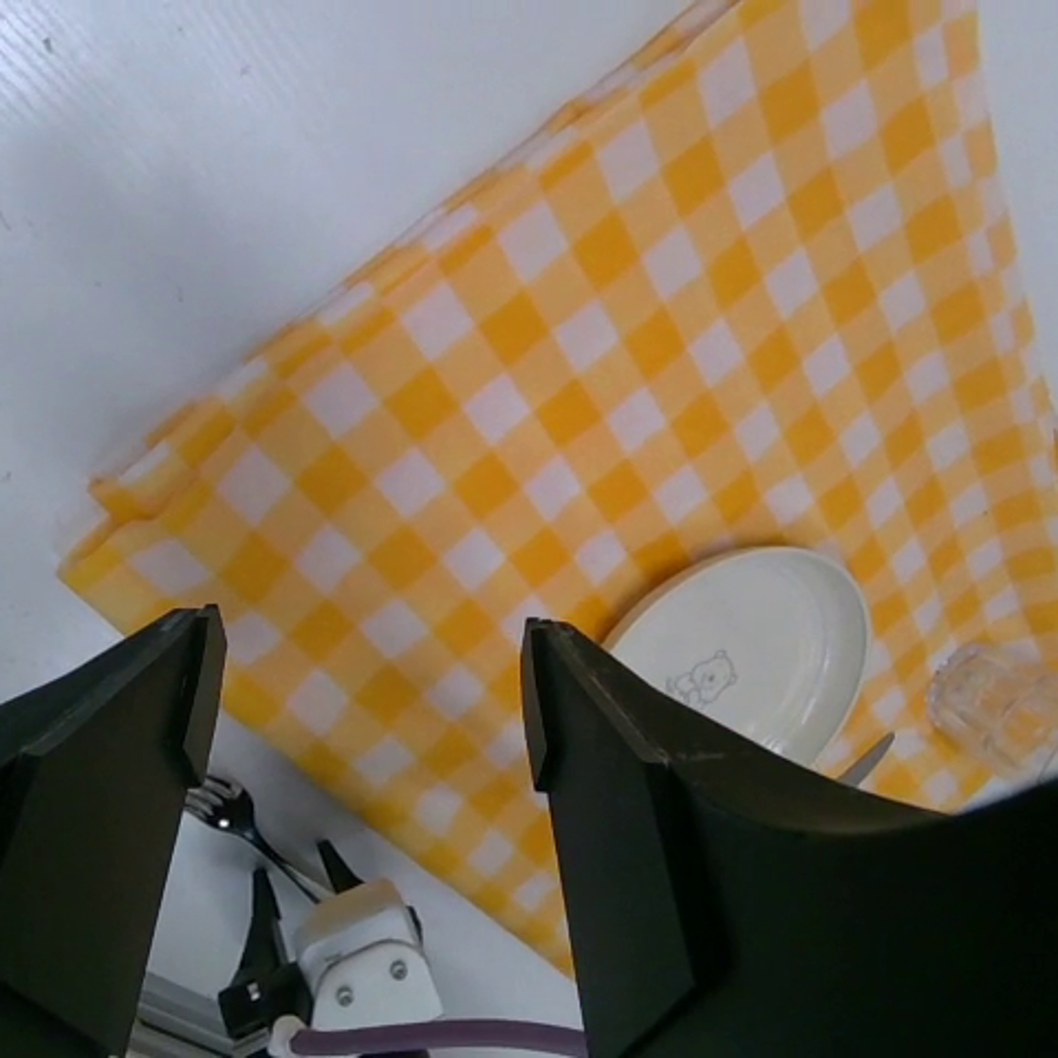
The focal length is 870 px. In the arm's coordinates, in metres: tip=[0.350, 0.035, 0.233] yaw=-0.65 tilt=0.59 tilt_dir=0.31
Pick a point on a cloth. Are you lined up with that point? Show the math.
Cloth: at (721, 318)
Where the gripper would land: (185, 371)
Error right in the picture ≈ 0.244 m
Error up in the picture ≈ 0.010 m
Picture right, in the arm's axes = (cos(yaw), sin(yaw)) = (cos(-0.65), sin(-0.65)) = (0.796, -0.605)
Picture up, in the arm's axes = (-sin(yaw), cos(yaw)) = (0.605, 0.796)
Move = error right × picture right + error up × picture up = 0.244 × (0.796, -0.605) + 0.010 × (0.605, 0.796) = (0.200, -0.140) m
New position = tip + move = (0.350, 0.035) + (0.200, -0.140) = (0.550, -0.105) m
Length of the move = √(0.200² + (-0.140)²) = 0.244 m
Lined up (within 0.02 m)? 0.244 ≥ 0.02, so no
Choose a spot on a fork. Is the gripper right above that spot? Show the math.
Fork: at (217, 803)
Where the gripper would land: (185, 371)
Error right in the picture ≈ -0.004 m
Error up in the picture ≈ -0.214 m
Picture right, in the arm's axes = (cos(yaw), sin(yaw)) = (cos(-0.65), sin(-0.65)) = (0.796, -0.605)
Picture up, in the arm's axes = (-sin(yaw), cos(yaw)) = (0.605, 0.796)
Move = error right × picture right + error up × picture up = -0.004 × (0.796, -0.605) + (-0.214) × (0.605, 0.796) = (-0.133, -0.168) m
New position = tip + move = (0.350, 0.035) + (-0.133, -0.168) = (0.217, -0.133) m
Length of the move = √((-0.133)² + (-0.168)²) = 0.214 m
Lined up (within 0.02 m)? 0.214 ≥ 0.02, so no
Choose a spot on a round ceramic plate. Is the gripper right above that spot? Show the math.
Round ceramic plate: at (757, 638)
Where the gripper would land: (185, 371)
Error right in the picture ≈ 0.307 m
Error up in the picture ≈ -0.175 m
Picture right, in the arm's axes = (cos(yaw), sin(yaw)) = (cos(-0.65), sin(-0.65)) = (0.796, -0.605)
Picture up, in the arm's axes = (-sin(yaw), cos(yaw)) = (0.605, 0.796)
Move = error right × picture right + error up × picture up = 0.307 × (0.796, -0.605) + (-0.175) × (0.605, 0.796) = (0.138, -0.325) m
New position = tip + move = (0.350, 0.035) + (0.138, -0.325) = (0.488, -0.290) m
Length of the move = √(0.138² + (-0.325)²) = 0.353 m
Lined up (within 0.02 m)? 0.353 ≥ 0.02, so no
